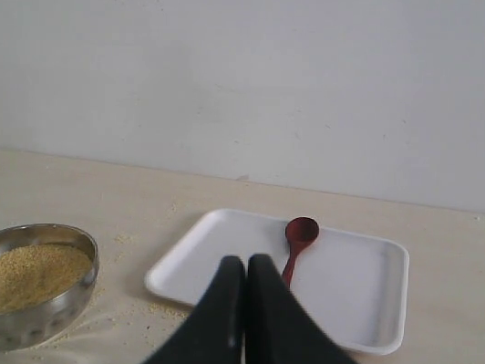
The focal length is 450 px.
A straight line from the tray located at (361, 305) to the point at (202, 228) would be two hundred twenty-six millimetres long.
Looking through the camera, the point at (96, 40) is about seven hundred twenty-one millimetres away.
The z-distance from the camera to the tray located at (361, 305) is four hundred sixty-six millimetres.
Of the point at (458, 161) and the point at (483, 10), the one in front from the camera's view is the point at (483, 10).
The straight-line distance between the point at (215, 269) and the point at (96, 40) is four hundred thirty-five millimetres.
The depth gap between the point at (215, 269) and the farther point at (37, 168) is two hundred eighty millimetres.
